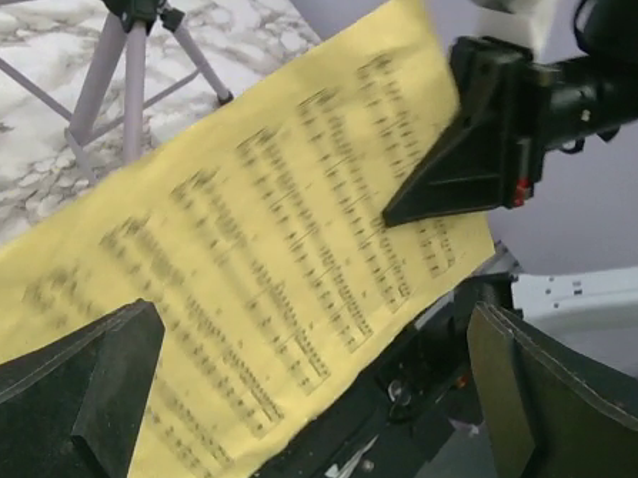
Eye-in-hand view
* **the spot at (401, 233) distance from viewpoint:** 37.6 cm
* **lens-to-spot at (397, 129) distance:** 34.7 cm
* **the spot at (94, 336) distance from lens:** 11.6 cm
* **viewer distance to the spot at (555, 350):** 10.5 cm
